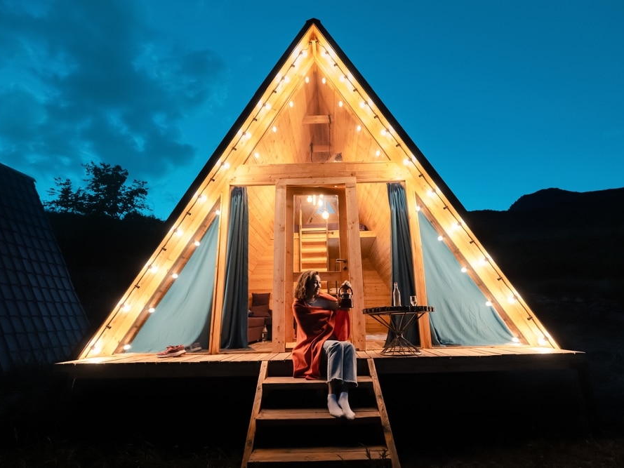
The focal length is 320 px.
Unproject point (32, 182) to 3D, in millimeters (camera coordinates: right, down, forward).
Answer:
(-7883, -1470, 9410)

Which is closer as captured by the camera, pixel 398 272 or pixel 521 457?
pixel 521 457

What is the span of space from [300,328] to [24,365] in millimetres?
5904

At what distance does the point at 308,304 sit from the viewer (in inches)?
141

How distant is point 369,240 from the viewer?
8.07 meters

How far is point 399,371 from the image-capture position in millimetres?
3540

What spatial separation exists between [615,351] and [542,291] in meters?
8.14

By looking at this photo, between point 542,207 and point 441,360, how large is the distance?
33390 millimetres

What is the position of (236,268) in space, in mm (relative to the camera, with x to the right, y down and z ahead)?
(-1136, 520, 4962)

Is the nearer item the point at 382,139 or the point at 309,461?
the point at 309,461

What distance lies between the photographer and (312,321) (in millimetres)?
3476

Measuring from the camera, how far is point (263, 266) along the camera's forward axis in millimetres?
8589

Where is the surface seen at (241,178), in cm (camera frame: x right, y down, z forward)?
(-114, -90, 528)

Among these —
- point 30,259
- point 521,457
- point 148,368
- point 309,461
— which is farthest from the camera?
point 30,259

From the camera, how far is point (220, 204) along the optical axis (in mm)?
5454

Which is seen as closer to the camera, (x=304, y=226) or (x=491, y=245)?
(x=491, y=245)

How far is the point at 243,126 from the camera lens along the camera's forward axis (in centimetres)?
488

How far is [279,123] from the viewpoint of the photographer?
584 cm

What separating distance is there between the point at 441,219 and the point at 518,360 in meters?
2.27

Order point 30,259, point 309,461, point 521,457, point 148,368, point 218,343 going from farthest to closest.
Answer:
point 30,259 → point 218,343 → point 148,368 → point 521,457 → point 309,461

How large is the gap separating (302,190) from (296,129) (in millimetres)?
1931

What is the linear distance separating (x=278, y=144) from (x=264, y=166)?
1.14 meters

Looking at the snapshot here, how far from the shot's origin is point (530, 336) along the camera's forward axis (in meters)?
4.45
